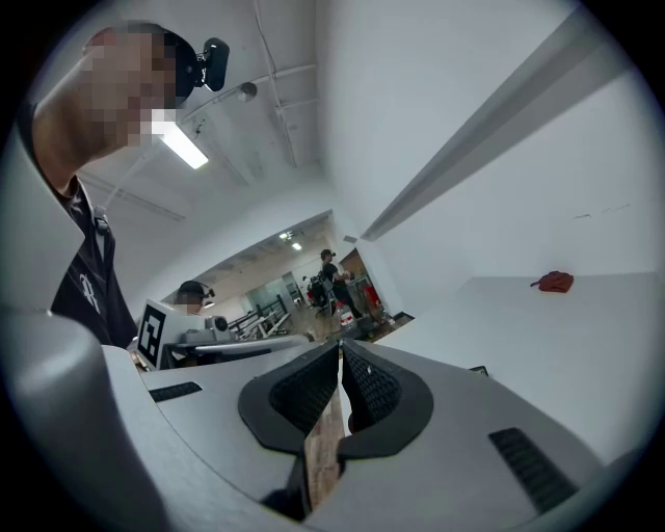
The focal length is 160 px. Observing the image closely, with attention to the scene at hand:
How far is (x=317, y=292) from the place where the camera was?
4.233m

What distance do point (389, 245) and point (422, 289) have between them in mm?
587

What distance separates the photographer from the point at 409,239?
123.3 centimetres

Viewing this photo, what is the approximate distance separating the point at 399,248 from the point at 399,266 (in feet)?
0.826

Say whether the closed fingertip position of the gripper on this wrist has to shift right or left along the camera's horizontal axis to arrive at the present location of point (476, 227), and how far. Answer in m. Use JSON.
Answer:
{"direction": "right", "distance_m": 0.684}

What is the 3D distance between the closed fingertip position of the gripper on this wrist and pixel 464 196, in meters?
0.840

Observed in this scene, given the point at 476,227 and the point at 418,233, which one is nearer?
the point at 476,227

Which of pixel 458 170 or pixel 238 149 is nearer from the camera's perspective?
pixel 458 170

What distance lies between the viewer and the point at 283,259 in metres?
4.190

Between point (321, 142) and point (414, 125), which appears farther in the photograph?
point (321, 142)

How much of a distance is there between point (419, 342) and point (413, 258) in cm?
92.4

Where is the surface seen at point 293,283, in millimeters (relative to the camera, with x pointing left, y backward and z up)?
(1186, -4350, -559)

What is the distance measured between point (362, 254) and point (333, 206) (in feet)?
2.632

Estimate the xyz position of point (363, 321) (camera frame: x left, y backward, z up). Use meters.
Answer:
(-0.387, -2.104, -0.813)

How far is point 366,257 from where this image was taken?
6.820 ft

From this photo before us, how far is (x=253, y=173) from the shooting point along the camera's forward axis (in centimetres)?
201.6

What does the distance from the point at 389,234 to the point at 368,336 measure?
4.159 feet

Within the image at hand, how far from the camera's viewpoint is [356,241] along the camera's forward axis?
2.192 meters

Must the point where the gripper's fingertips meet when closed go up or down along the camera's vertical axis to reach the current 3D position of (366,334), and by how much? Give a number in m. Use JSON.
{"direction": "down", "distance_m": 0.825}

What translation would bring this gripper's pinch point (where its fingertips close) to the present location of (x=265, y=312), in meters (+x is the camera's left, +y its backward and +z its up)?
(2.021, -4.129, -1.364)

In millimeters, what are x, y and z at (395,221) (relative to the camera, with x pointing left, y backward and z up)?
(-536, -1334, 373)

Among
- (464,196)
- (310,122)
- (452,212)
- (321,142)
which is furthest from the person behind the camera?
(321,142)

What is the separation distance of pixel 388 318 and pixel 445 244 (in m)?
1.535

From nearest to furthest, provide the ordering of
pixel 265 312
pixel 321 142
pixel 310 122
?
1. pixel 310 122
2. pixel 321 142
3. pixel 265 312

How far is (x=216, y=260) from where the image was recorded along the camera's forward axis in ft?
6.615

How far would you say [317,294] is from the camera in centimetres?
423.1

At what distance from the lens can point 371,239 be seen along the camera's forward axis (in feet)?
6.637
